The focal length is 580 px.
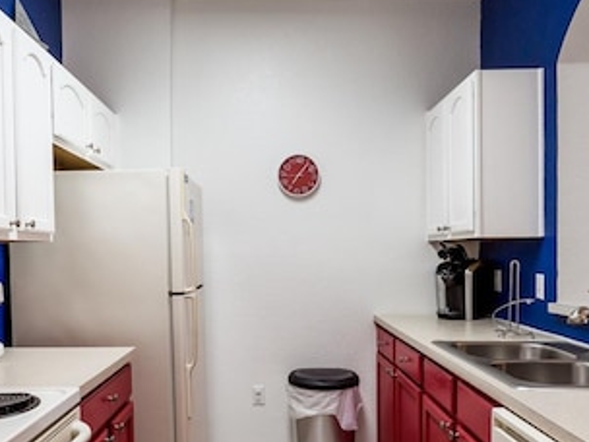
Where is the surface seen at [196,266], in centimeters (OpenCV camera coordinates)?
(-50, 24, 291)

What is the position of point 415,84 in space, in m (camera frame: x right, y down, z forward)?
(0.71, -0.79, 3.52)

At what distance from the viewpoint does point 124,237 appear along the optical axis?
2436 millimetres

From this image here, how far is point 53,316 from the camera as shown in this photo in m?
2.41

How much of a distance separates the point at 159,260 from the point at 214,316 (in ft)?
3.31

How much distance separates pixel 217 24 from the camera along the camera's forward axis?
3.45 metres

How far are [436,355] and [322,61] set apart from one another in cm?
201

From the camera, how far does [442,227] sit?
3.12m

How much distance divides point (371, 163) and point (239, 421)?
5.61 feet

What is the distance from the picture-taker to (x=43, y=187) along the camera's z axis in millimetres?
2166

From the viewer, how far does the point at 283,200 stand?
11.2 feet

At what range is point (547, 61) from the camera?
2694 mm

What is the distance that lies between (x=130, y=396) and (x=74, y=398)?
2.57ft

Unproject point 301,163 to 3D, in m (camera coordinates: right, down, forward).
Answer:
(0.03, -0.32, 3.43)

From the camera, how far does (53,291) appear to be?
7.93ft

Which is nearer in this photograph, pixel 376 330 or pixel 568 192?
pixel 568 192

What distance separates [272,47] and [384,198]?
1.10m

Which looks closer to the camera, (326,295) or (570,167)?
(570,167)

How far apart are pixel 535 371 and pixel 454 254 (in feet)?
3.71

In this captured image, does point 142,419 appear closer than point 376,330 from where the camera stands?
Yes

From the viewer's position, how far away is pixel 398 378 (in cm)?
280
